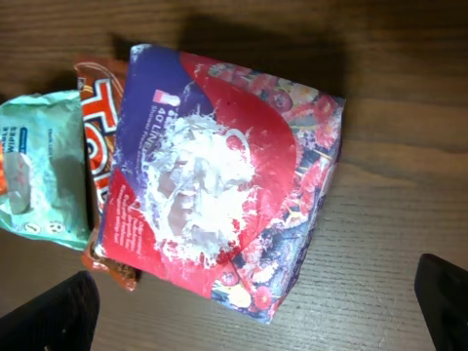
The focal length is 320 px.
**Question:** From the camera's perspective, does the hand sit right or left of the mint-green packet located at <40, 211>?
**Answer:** Right.

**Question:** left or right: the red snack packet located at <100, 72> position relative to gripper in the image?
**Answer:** Left.

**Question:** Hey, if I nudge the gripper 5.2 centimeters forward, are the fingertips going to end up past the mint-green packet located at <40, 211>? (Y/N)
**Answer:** N.

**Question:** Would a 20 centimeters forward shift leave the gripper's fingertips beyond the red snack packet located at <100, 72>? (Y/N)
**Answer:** Y.

